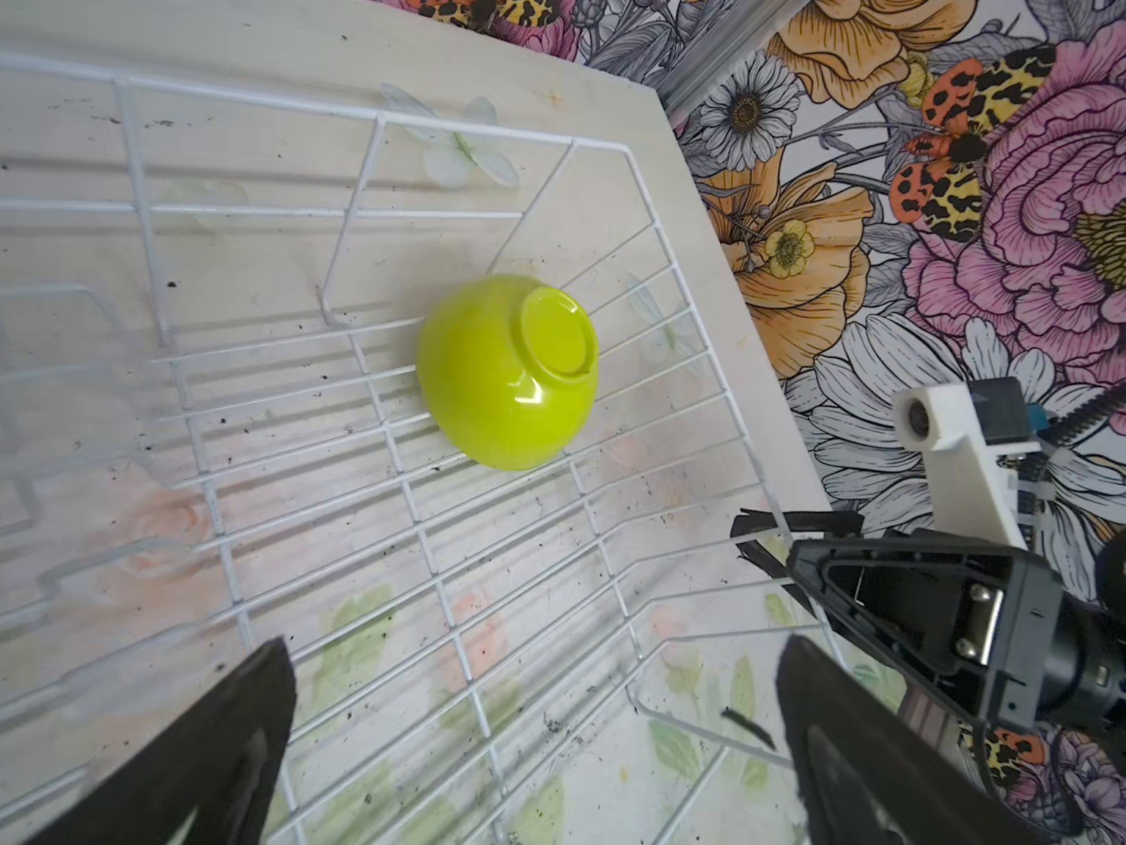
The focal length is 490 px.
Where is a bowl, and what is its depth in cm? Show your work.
Position in the image: (507, 372)
Edge pixels: (445, 299), (575, 436)
Size in the image = √((575 - 445)² + (436 - 299)²) = 189 px
Real size ≈ 9.9 cm
Distance from the camera = focal length · real size / size in the image = 490 · 9.9 / 189 = 25.7 cm
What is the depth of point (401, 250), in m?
0.323
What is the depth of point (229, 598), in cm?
21.6
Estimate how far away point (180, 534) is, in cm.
21.2
